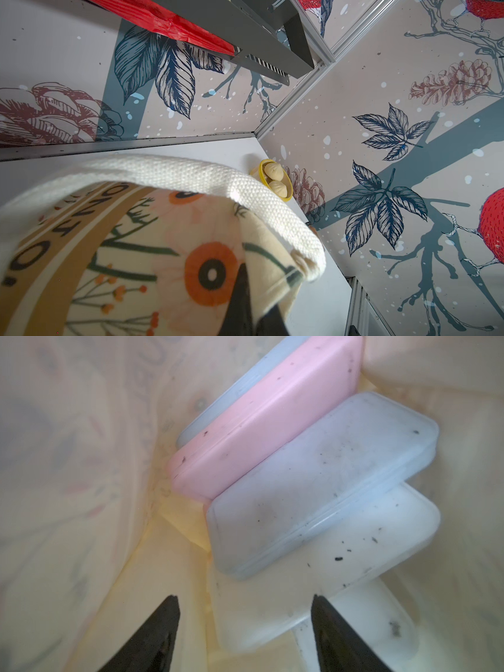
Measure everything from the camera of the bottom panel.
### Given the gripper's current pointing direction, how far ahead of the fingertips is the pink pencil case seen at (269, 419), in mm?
128 millimetres

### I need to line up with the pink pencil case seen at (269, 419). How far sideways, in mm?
21 millimetres to the right

